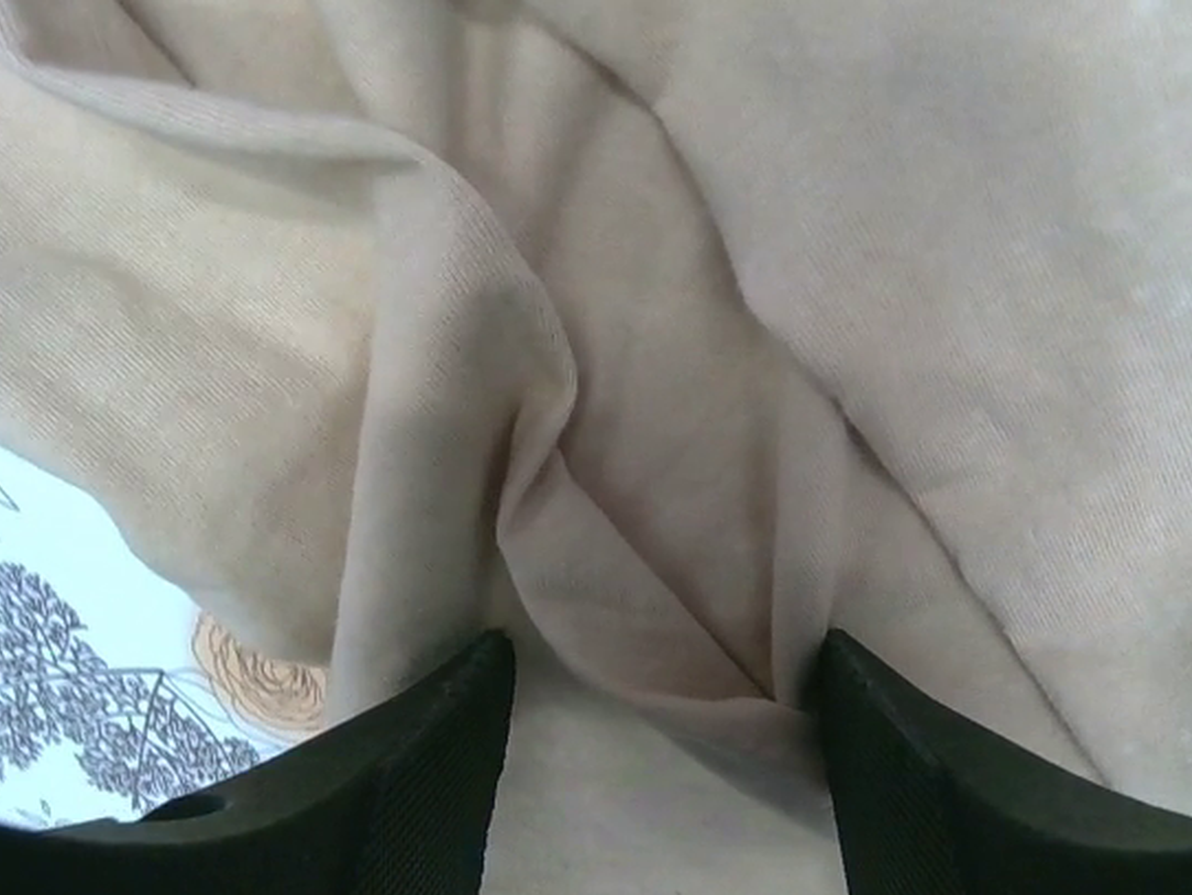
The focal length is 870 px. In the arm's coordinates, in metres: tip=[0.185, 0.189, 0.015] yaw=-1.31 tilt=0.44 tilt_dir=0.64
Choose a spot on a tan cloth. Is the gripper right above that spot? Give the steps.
Tan cloth: at (674, 335)
Going straight down, the gripper lands at: (663, 648)
Error right in the picture ≈ 0.001 m
Error up in the picture ≈ 0.053 m
Picture right, in the arm's axes = (cos(yaw), sin(yaw)) = (cos(-1.31), sin(-1.31)) = (0.258, -0.966)
Picture up, in the arm's axes = (-sin(yaw), cos(yaw)) = (0.966, 0.258)
Move = error right * picture right + error up * picture up = 0.001 * (0.258, -0.966) + 0.053 * (0.966, 0.258) = (0.051, 0.013) m
Target = tip + move = (0.185, 0.189) + (0.051, 0.013) = (0.236, 0.202) m
Distance to move = sqrt(0.051^2 + 0.013^2) = 0.053 m
Lined up (within 0.02 m)? 0.053 >= 0.02, so no
